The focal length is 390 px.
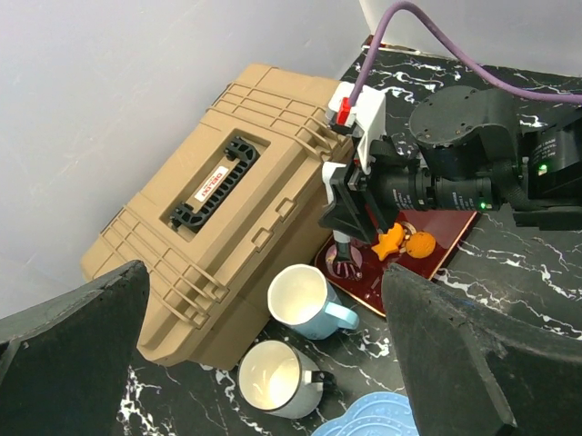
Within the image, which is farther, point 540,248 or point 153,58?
point 153,58

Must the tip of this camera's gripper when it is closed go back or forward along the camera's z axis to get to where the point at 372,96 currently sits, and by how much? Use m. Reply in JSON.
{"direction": "forward", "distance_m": 0.219}

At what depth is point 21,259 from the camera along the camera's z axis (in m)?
0.562

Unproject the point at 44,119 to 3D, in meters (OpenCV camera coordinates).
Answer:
(-0.343, -0.137, 0.526)

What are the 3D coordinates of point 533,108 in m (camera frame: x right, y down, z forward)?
(0.386, -0.175, 0.644)

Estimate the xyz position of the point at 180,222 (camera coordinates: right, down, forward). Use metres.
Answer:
(-0.150, 0.006, 0.526)

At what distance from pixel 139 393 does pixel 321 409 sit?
32.5cm

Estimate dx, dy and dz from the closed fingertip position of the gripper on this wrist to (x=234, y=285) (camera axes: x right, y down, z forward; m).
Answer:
(-0.060, 0.064, 0.331)

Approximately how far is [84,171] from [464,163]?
52.8cm

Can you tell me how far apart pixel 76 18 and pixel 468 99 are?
0.505 metres

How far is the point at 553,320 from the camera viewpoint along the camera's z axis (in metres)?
0.485

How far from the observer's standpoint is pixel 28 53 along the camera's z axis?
1.605 feet

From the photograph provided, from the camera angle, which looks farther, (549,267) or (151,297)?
(549,267)

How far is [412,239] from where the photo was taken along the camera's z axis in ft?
1.955

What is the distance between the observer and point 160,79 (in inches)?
24.34

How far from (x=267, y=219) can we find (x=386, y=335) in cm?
23.5

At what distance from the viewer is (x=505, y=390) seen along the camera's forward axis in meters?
0.074

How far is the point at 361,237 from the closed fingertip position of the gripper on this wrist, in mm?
316

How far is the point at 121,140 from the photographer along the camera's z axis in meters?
0.608

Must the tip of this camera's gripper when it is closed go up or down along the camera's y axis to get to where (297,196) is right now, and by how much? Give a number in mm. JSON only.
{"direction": "up", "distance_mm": 46}

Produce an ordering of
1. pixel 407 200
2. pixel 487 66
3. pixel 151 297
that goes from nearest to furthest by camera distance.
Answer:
pixel 407 200 < pixel 151 297 < pixel 487 66

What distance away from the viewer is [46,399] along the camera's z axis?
7.9 cm

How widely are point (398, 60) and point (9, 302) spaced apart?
2.721 feet

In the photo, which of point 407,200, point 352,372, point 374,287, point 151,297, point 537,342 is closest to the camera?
point 537,342

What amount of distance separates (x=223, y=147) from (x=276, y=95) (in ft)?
0.349

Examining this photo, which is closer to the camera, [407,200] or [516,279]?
[407,200]

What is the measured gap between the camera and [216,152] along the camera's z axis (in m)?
0.559
